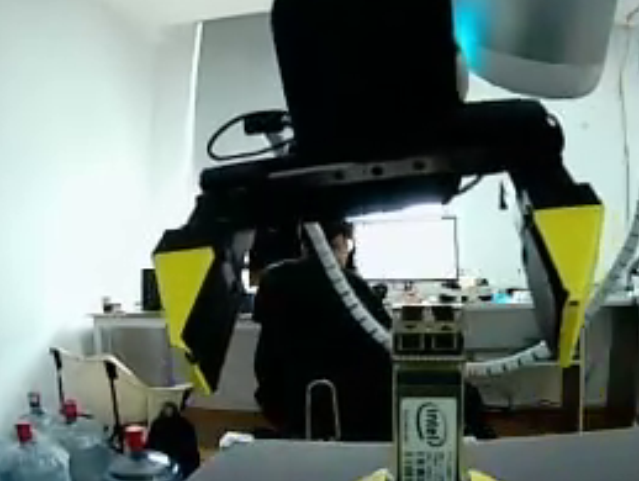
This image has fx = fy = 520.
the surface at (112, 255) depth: 114.1 in
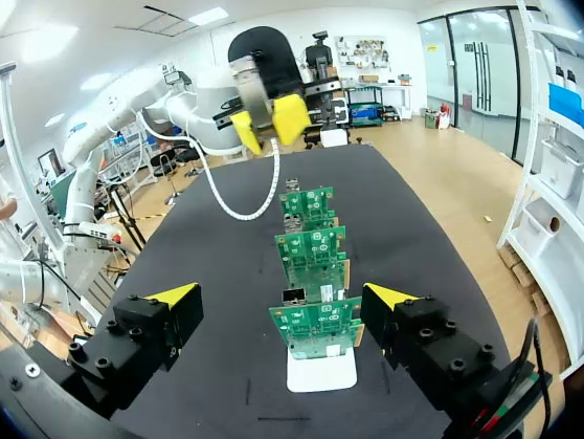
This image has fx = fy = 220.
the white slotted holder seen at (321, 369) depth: 8.3 in
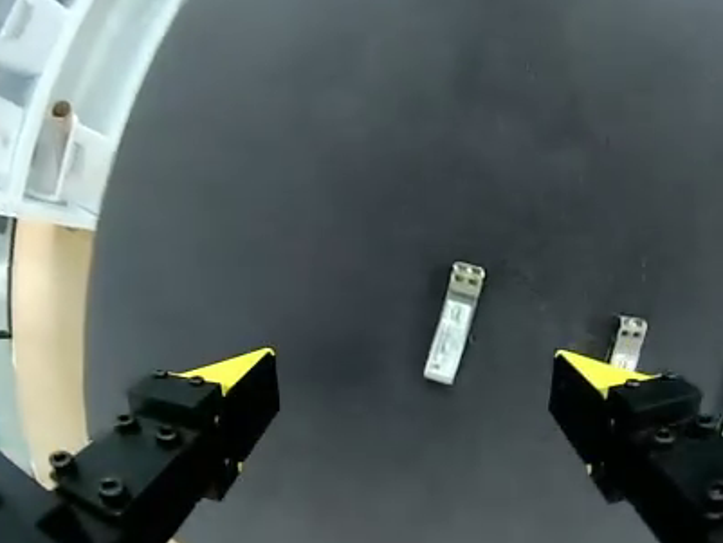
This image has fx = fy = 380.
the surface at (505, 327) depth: 6.3 in
